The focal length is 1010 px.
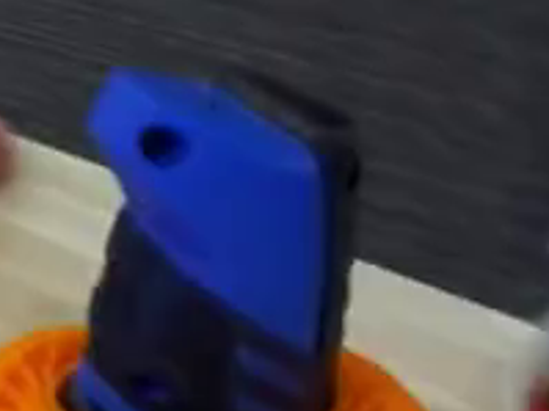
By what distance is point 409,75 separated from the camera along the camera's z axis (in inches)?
93.83

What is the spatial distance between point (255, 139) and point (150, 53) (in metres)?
2.397

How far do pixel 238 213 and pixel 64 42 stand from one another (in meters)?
2.498

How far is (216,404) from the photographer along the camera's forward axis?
0.170 m

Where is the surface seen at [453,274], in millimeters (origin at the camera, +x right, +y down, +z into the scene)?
(346, 138, 2011)

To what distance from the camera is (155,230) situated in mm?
166

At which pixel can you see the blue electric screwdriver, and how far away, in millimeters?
(222, 246), 165 millimeters

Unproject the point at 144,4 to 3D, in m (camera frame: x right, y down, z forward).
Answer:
(-0.341, -0.521, 2.648)

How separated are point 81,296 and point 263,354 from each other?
2.013 feet

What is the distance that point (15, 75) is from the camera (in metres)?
2.494

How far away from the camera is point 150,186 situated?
0.541 ft

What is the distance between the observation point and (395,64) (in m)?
2.415

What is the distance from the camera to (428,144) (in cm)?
224.1

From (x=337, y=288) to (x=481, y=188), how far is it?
2022mm

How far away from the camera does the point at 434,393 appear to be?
68.4 cm
